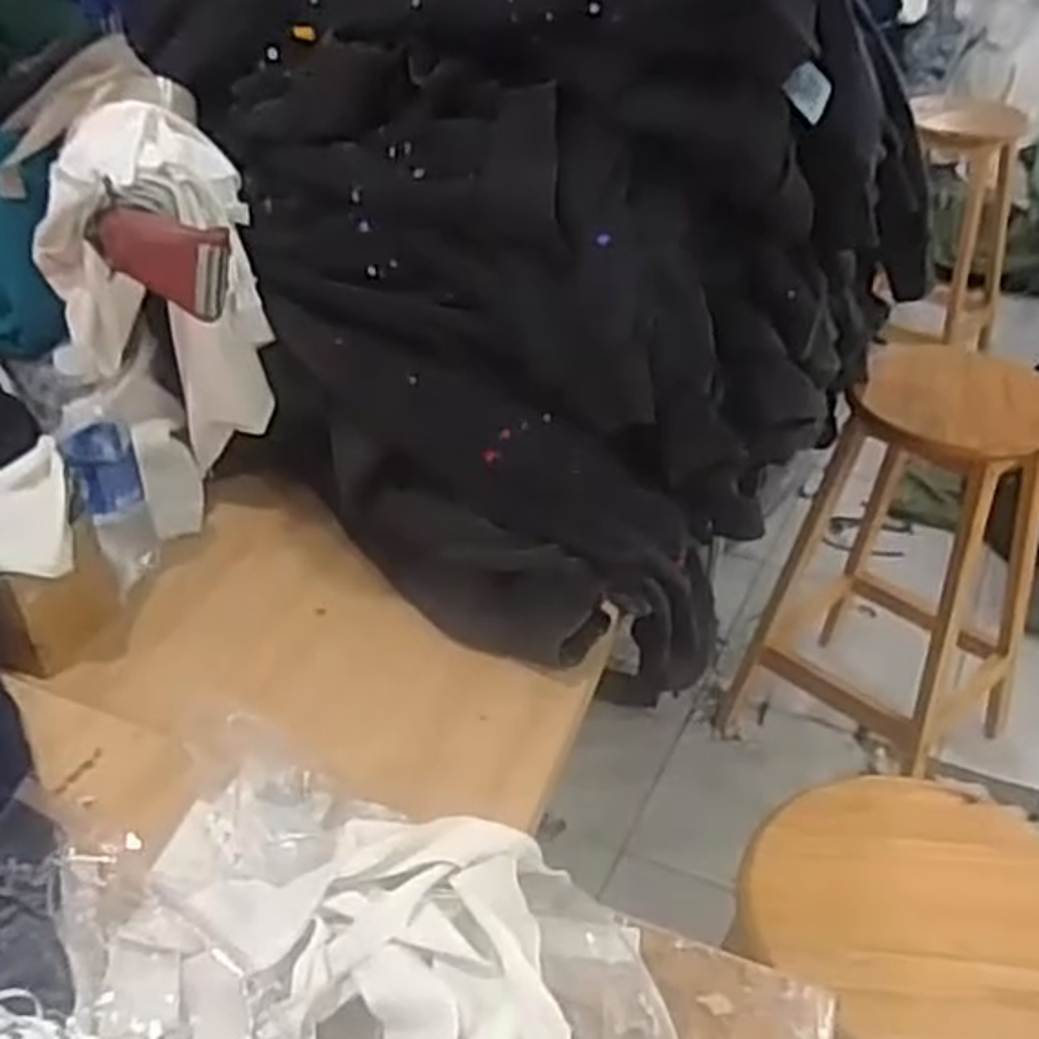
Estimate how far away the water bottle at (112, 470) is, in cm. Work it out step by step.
Opposite edges: (120, 372), (130, 590)
Real size: about 18.7 cm
Size in pixels = sqrt((130 - 120)^2 + (590 - 372)^2) = 218 px
Focal length: about 1130 px
Depth = focal length * real size / size in pixels = 1130 * 18.7 / 218 = 96.9 cm
